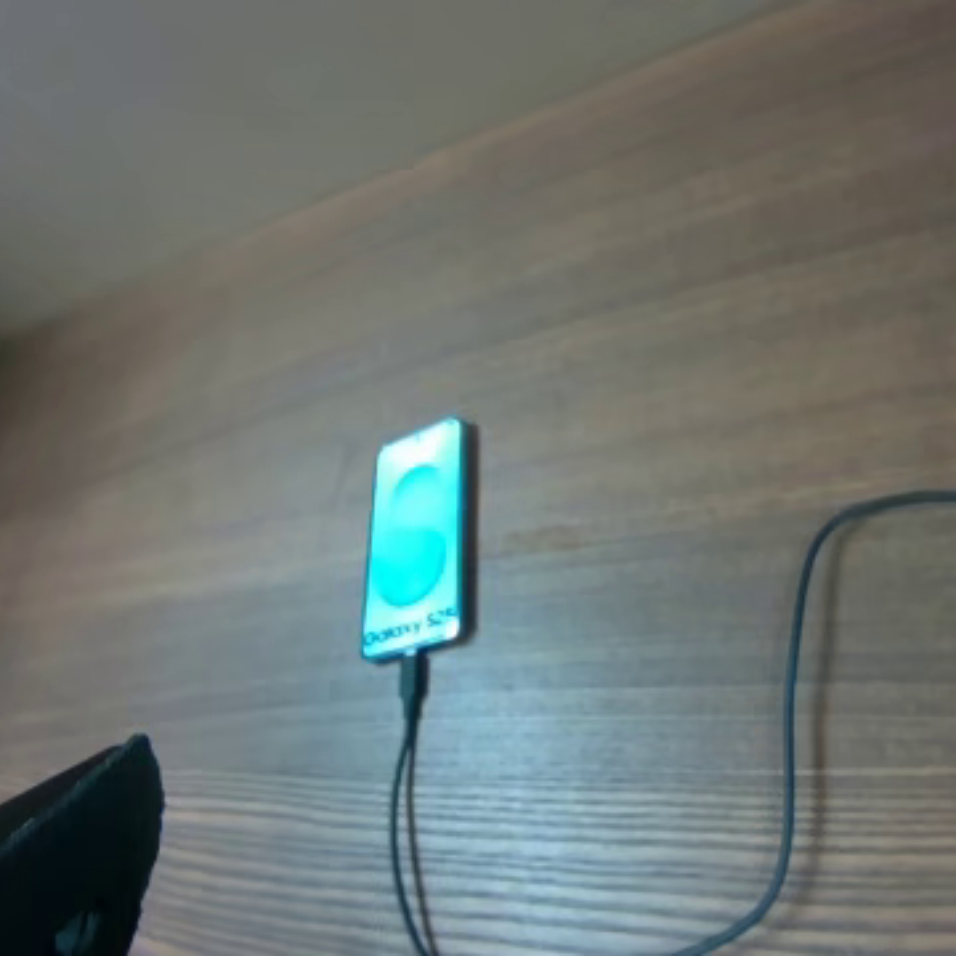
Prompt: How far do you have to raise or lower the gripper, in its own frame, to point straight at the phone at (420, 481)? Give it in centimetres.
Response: Down 15.0 cm.

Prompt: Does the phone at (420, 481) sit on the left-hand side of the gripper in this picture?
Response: Yes.

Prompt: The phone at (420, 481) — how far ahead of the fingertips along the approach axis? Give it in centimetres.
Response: Approximately 40.2 cm.

